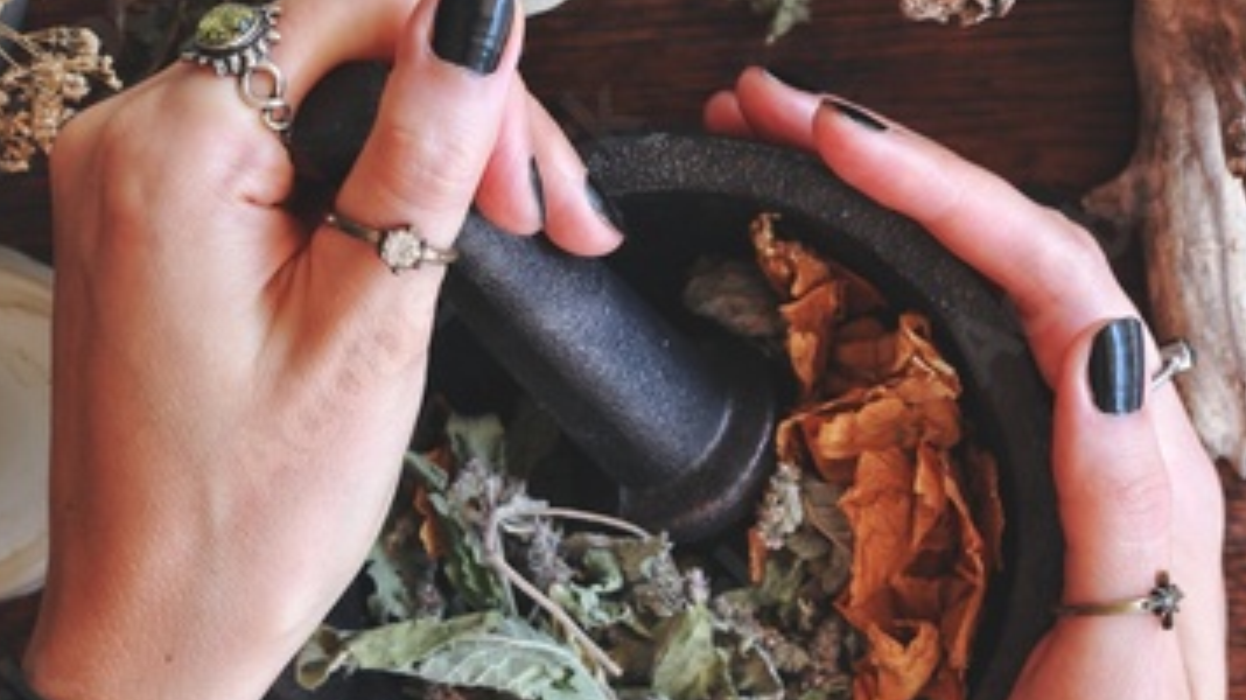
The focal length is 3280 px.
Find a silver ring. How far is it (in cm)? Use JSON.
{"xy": [1135, 607], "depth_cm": 56.5}
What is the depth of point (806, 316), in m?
0.582
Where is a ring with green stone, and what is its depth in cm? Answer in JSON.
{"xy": [246, 57], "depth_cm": 52.7}
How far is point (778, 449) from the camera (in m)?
0.589
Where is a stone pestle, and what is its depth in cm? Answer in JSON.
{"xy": [586, 348], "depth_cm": 55.1}
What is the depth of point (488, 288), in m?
0.543
